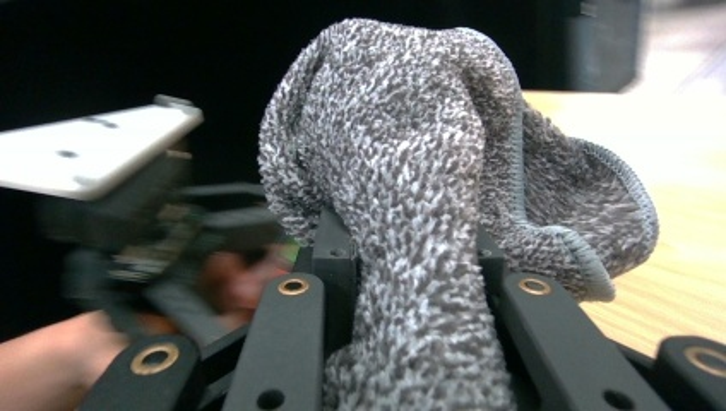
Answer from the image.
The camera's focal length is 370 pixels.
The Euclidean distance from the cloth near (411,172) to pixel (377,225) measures 1.3 centimetres.
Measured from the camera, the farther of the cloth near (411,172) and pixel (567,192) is pixel (567,192).
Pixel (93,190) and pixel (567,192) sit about 16.3 centimetres from each other.
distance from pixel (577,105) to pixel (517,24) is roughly 92.5 centimetres
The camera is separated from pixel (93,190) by 12.9 centimetres.
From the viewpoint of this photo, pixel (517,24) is 123.1 centimetres away.
